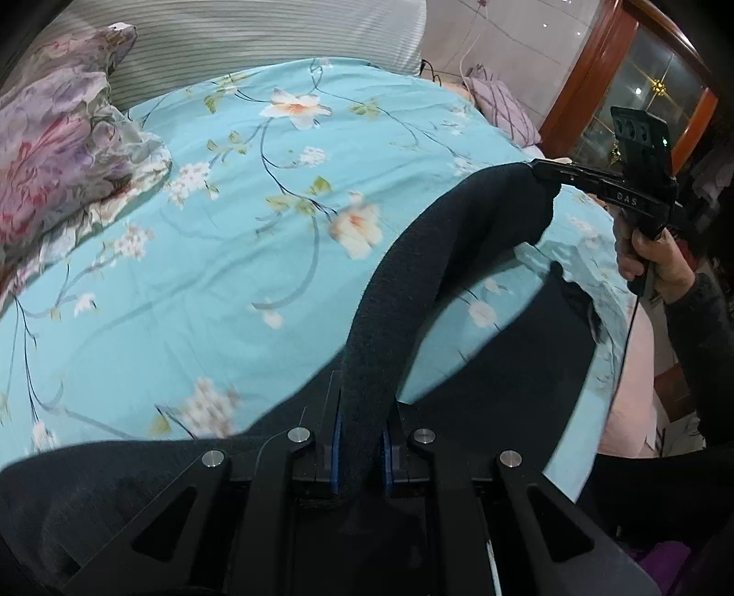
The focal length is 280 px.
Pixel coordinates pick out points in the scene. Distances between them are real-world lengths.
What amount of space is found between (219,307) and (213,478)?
0.533 feet

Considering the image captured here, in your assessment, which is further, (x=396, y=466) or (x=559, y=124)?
(x=559, y=124)

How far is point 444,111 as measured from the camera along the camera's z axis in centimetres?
46.6

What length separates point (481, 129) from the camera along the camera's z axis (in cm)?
47.9

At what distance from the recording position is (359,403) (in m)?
0.081

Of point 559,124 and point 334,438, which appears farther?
point 559,124

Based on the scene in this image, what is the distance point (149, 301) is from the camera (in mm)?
182

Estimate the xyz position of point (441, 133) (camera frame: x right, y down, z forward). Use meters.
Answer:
(0.135, -0.295, 0.397)

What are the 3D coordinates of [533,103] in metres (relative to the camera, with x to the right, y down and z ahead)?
(1.052, -1.250, 1.141)

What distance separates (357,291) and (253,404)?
11.5cm

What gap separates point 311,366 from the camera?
7.41 inches

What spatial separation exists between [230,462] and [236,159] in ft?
1.022

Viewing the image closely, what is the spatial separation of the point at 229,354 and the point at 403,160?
294 mm

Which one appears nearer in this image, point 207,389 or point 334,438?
point 334,438

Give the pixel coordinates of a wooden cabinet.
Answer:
(642,92)

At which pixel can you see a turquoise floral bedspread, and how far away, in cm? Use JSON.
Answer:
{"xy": [207, 275], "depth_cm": 20.4}

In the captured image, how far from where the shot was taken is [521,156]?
45.6 cm

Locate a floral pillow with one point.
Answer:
(60, 151)

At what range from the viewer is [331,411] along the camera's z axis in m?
0.080

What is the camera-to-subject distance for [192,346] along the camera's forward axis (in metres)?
0.177
